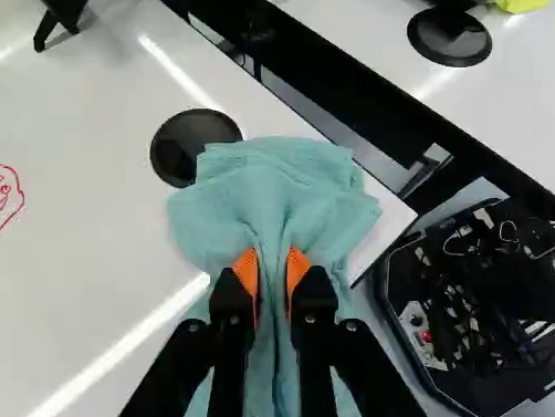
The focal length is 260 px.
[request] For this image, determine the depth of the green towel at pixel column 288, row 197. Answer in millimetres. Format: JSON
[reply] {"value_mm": 206}
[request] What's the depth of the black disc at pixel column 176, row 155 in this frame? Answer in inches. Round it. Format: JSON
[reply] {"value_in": 10}
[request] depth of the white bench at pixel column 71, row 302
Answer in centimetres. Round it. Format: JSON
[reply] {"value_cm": 20}
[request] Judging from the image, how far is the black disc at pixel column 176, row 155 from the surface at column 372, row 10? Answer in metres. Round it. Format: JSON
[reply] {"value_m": 0.28}
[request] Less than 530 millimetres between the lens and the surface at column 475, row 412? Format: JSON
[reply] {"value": false}
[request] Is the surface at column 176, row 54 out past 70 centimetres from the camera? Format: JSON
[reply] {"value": false}
